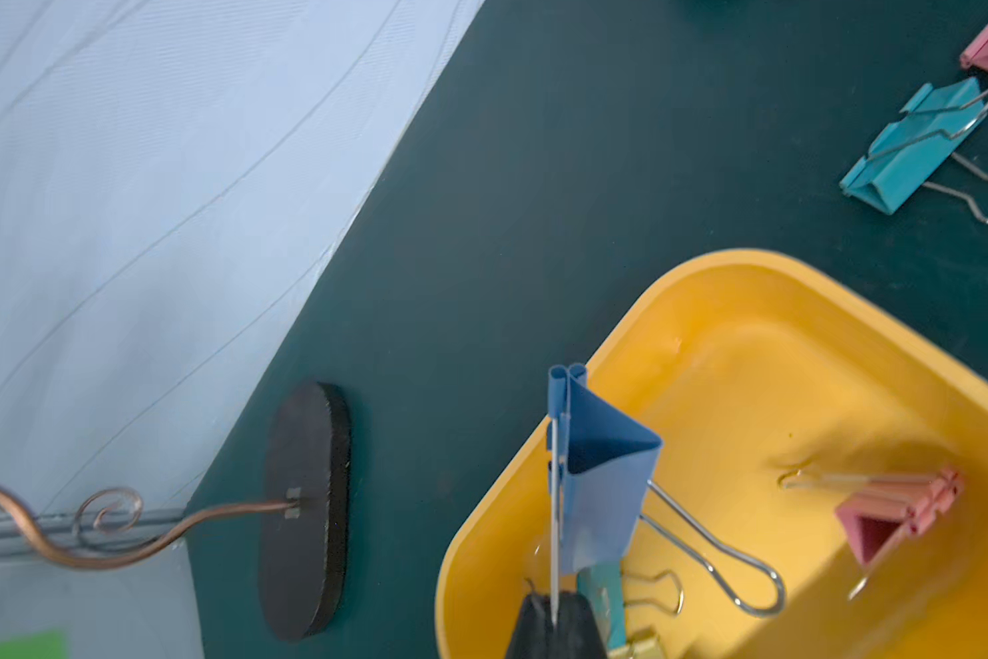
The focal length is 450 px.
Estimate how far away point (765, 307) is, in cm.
20.8
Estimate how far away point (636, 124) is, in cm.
28.7
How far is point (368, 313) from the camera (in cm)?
42.1
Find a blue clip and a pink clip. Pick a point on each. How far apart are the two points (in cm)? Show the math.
Blue clip: pixel (917, 142), depth ≈ 19.0 cm
Pink clip: pixel (886, 514), depth ≈ 16.1 cm
Offset across the image ≈ 14.4 cm
Depth offset = 19.0 − 16.1 = 2.9 cm
Straight-line distance = √(offset across the image² + depth offset²) = √(14.4² + 2.9²) = 14.7 cm
